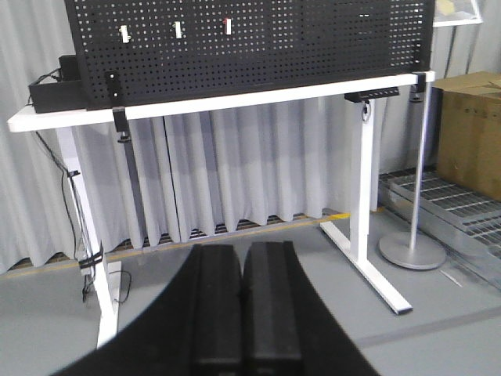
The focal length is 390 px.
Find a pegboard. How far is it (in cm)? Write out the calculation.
Position in the image: (284, 43)
Endpoints: (77, 54), (430, 54)
Span in pixels = 430 - 77 = 353 px
Real span: about 98.3 cm
Distance from the camera = focal length * real span / span in pixels = 390 * 98.3 / 353 = 108.6 cm
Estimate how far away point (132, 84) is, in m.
0.988
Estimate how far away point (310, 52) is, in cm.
107.4
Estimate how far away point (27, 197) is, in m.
1.707
